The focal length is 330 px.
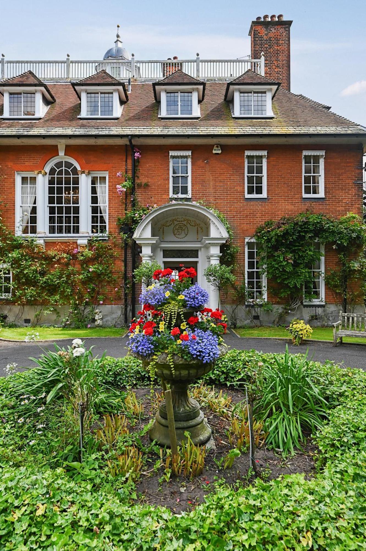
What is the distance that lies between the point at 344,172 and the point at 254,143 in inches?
151

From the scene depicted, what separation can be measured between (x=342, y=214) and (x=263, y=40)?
391 inches

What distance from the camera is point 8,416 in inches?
163

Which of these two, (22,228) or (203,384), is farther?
(22,228)

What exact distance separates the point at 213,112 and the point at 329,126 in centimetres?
486

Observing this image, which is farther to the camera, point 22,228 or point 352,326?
point 22,228

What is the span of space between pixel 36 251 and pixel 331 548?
43.3 feet

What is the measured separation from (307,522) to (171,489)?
1441mm

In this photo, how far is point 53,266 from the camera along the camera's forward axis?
518 inches

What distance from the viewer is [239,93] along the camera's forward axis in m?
14.1

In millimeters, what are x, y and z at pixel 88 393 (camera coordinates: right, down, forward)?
(-1127, 1408, 3922)

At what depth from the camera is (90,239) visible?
522 inches

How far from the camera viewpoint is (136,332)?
4.01 metres

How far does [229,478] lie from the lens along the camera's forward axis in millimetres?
3355

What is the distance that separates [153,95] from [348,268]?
465 inches

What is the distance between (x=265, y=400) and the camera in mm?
4371

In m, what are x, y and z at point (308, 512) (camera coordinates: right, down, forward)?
(0.85, 1.61, 2.24)

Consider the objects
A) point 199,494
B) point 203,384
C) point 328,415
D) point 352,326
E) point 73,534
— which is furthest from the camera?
point 352,326

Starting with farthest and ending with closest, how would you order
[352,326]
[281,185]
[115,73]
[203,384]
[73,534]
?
[115,73] → [281,185] → [352,326] → [203,384] → [73,534]

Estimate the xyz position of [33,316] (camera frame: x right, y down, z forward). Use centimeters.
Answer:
(-599, 165, 1319)

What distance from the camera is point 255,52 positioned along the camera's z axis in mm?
16266

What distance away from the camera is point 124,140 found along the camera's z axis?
515 inches

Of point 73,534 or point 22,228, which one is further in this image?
point 22,228
